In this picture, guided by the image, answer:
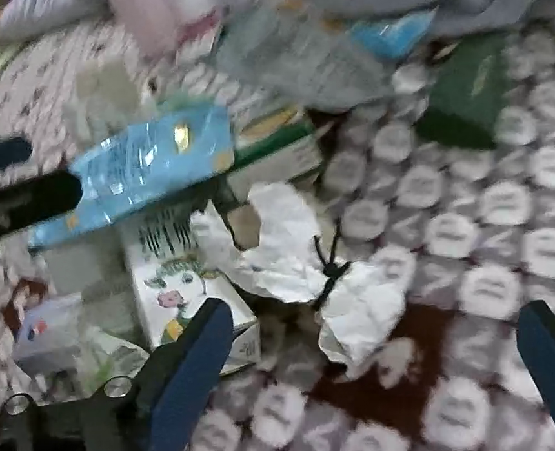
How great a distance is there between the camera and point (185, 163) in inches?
7.73

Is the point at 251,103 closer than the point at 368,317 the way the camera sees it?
No

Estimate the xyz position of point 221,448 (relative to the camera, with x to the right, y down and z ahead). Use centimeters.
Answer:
(-3.0, 10.1, 16.0)

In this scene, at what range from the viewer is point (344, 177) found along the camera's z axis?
232 millimetres

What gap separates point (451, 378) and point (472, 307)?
32mm

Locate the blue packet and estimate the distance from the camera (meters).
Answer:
(144, 167), 0.206 meters

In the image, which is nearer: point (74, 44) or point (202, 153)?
point (202, 153)

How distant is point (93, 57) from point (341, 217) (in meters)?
0.566

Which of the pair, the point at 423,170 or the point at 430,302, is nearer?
the point at 430,302

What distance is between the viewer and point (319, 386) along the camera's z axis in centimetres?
16.1

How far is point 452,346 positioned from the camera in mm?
142

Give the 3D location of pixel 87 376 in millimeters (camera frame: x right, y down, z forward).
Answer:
(-100, 76, 176)

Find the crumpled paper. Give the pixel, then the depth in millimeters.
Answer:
[312, 264], 162 millimeters

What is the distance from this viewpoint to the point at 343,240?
0.676ft

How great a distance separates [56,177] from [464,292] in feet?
0.576

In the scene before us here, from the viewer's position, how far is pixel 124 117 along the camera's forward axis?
24.2cm

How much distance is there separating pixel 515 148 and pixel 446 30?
10.9 centimetres

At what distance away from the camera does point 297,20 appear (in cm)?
17.6

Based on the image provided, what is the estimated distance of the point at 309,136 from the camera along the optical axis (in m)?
0.189
